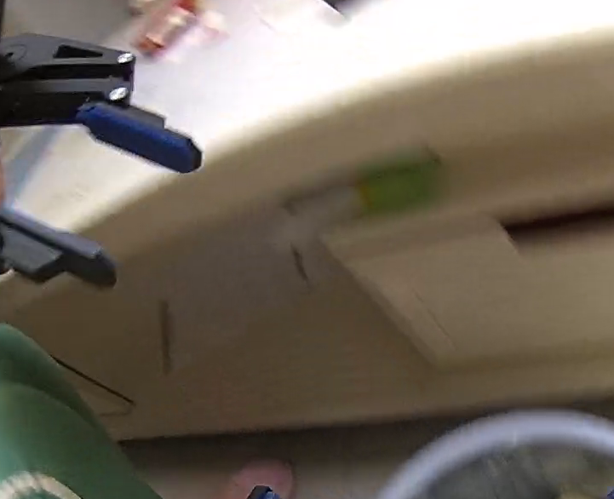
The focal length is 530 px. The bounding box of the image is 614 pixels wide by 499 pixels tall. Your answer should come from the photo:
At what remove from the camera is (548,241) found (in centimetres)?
32.1

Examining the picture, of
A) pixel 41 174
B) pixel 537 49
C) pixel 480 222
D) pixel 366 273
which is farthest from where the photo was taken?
pixel 41 174

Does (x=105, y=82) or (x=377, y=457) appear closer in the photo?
(x=105, y=82)

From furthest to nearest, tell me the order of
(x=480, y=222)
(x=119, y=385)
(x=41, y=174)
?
1. (x=119, y=385)
2. (x=41, y=174)
3. (x=480, y=222)

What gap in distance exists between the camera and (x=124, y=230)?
349 mm

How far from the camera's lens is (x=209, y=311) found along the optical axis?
0.797 metres

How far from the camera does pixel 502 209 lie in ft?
1.023

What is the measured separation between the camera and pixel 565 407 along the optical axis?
0.474 m

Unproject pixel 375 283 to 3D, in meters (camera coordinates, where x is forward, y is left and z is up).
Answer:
(0.401, -0.052, -0.026)

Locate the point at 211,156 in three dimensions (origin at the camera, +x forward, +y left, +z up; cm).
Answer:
(28.4, 5.4, 5.2)

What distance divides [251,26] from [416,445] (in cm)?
46.1

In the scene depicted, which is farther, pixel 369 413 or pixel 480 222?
pixel 369 413

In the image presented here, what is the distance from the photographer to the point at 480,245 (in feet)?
1.124

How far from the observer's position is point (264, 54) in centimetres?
31.9

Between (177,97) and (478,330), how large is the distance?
311 millimetres

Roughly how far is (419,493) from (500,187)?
0.198m

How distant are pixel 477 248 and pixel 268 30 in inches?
8.43

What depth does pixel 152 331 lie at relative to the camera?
2.704 ft

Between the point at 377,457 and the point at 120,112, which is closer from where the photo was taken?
the point at 120,112

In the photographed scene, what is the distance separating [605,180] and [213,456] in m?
0.639

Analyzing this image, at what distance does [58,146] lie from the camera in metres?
0.549

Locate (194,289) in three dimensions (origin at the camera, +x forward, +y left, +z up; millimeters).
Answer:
(838, 183, -59)

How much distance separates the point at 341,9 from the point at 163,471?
71.0cm
